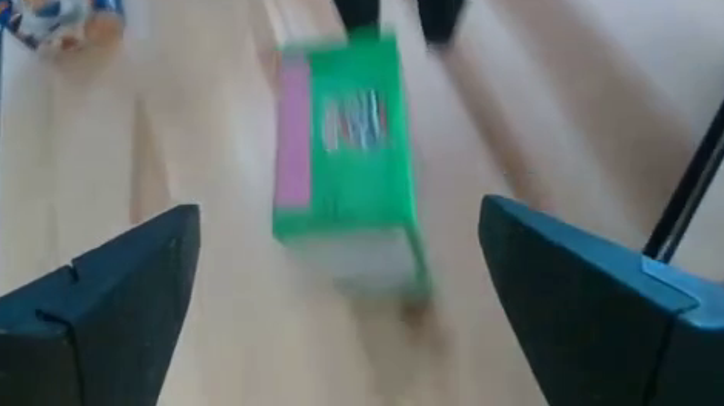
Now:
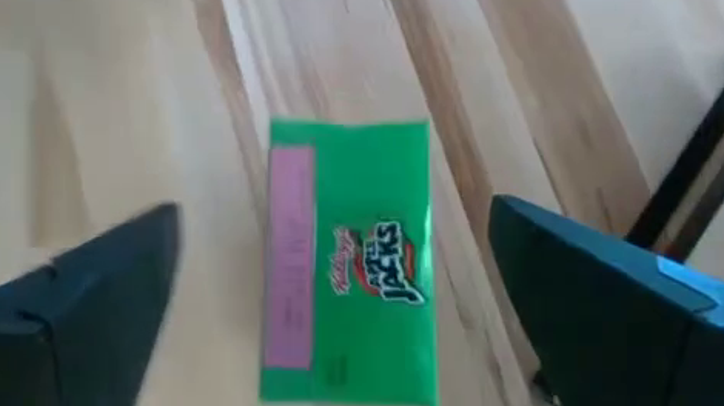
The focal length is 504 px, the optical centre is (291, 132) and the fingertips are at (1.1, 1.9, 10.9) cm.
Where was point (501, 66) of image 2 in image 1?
[528, 63]
